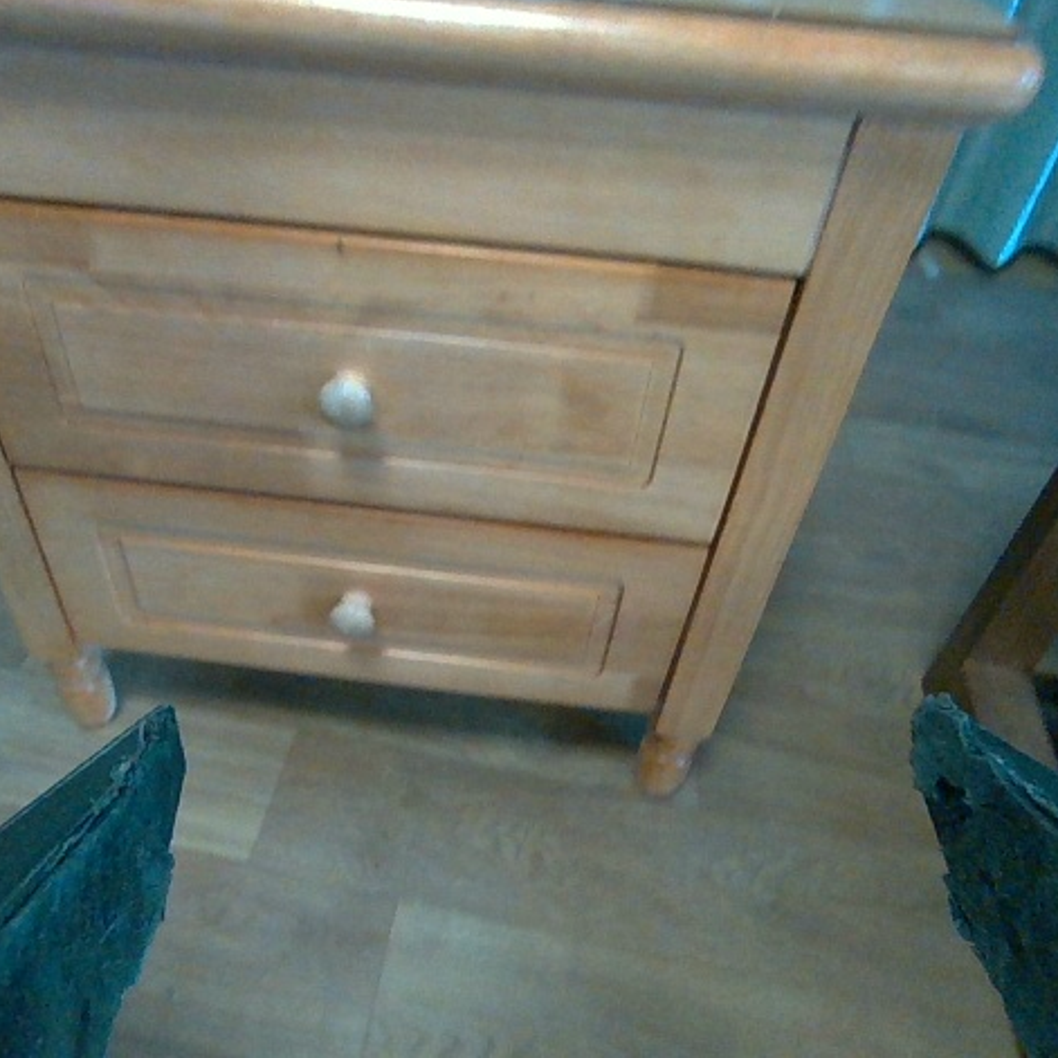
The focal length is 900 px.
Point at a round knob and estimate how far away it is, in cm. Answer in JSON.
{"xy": [349, 405], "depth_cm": 40.3}
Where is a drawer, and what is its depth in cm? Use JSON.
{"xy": [187, 573], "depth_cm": 51.1}
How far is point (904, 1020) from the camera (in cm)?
51.9
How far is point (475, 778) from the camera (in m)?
0.624
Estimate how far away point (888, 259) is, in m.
0.343
